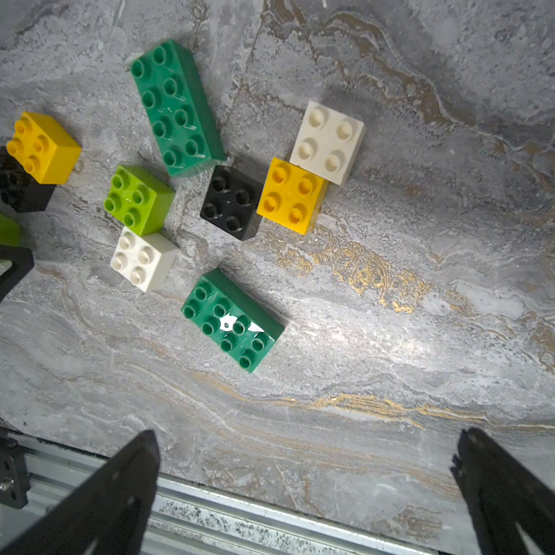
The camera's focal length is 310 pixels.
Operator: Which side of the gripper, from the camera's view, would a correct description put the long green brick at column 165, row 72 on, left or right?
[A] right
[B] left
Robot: B
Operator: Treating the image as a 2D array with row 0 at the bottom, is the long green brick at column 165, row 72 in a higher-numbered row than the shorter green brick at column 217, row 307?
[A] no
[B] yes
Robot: B
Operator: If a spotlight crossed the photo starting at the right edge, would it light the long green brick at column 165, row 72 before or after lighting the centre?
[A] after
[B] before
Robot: A
